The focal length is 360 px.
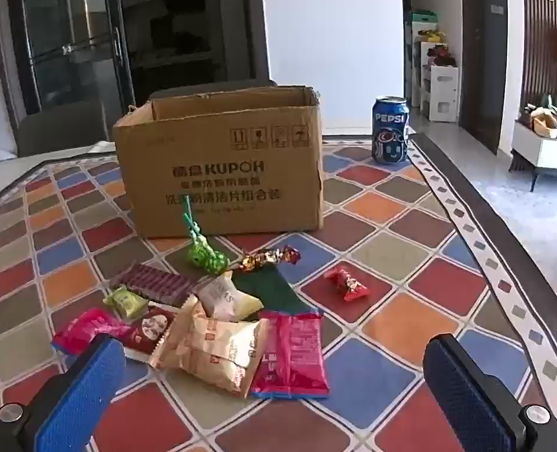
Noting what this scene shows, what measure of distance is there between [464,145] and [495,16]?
4.172 ft

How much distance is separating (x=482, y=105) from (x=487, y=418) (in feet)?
11.941

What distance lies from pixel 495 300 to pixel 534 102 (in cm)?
255.5

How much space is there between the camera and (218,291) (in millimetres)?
308

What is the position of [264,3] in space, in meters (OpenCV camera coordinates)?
(-0.055, -0.931, 1.316)

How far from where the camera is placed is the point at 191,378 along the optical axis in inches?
10.23

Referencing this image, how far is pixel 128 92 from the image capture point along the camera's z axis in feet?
5.436

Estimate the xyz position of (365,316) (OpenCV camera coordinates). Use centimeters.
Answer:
(7.7, 7.9, 30.7)

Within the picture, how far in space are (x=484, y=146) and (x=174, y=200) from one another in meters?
3.137

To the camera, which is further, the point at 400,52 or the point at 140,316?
the point at 400,52

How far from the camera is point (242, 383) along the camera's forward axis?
0.245 metres

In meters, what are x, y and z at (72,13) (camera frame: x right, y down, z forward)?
(-1.084, -1.130, 1.457)

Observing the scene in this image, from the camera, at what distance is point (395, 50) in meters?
1.388

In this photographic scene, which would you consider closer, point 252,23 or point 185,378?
point 185,378

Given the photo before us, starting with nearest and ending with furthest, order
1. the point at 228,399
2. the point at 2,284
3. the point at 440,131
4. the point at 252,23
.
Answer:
the point at 228,399, the point at 2,284, the point at 252,23, the point at 440,131

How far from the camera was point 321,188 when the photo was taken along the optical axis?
400 millimetres

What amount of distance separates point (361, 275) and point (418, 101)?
13.156 ft

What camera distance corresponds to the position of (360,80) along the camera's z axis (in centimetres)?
147.1

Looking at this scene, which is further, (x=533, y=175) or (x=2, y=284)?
(x=533, y=175)

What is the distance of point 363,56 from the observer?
1416mm

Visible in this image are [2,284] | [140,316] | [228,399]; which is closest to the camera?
[228,399]

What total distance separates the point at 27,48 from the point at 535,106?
3207 mm

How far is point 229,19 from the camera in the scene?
1540 millimetres
